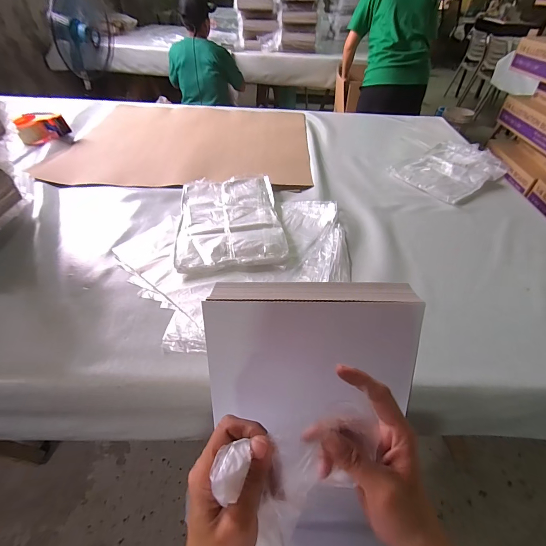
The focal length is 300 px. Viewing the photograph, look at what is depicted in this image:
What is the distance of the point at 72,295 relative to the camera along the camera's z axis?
549 mm

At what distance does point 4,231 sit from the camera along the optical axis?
2.195ft

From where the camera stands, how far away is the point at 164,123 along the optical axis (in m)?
1.114

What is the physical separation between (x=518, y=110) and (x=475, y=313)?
5.042 feet

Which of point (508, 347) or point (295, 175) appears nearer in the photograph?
point (508, 347)

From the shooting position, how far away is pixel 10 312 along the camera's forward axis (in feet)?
1.871

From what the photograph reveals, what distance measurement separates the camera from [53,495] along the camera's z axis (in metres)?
1.009

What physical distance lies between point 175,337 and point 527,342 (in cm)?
59.4

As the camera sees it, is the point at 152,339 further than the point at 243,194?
No

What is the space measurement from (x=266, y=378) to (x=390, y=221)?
1.688 feet

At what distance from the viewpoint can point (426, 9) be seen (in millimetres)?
1358

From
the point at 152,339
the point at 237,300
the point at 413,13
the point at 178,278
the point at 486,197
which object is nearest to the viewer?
the point at 237,300

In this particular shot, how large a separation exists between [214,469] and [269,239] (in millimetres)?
476

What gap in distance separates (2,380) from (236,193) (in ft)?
1.849

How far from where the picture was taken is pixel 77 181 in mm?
849

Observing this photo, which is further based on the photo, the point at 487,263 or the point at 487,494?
the point at 487,494

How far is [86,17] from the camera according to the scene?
1.689 m

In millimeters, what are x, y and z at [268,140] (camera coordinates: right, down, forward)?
(-12, -454, 1034)

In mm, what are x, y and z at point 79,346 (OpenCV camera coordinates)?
(-302, 115, 490)

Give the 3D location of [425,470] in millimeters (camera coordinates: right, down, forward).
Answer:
(526, 678, 975)

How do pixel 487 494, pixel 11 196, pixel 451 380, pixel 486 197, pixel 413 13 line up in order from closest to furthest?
pixel 451 380, pixel 11 196, pixel 486 197, pixel 487 494, pixel 413 13

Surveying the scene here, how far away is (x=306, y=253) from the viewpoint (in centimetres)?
63.4

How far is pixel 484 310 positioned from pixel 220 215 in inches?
23.16
